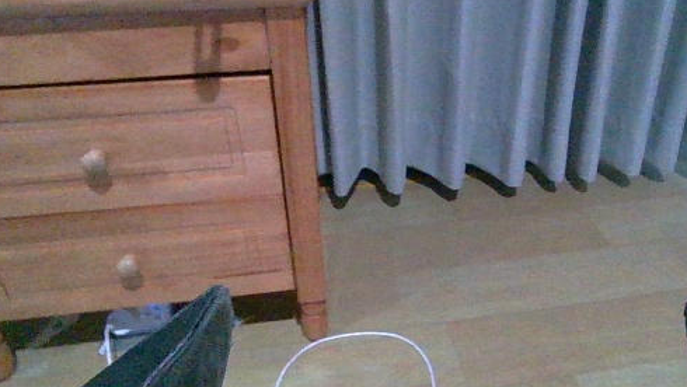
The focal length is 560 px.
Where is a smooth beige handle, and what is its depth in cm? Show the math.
Pixel: (126, 267)
Endpoints: (124, 257), (135, 289)
Size in pixels = √((135 − 124)² + (289 − 257)²) = 34 px
Real size ≈ 3.9 cm
Distance from the camera = focal length × real size / size in pixels = 560 × 3.9 / 34 = 64.2 cm
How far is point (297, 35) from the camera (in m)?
0.561
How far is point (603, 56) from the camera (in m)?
0.983
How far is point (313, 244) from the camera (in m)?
0.687
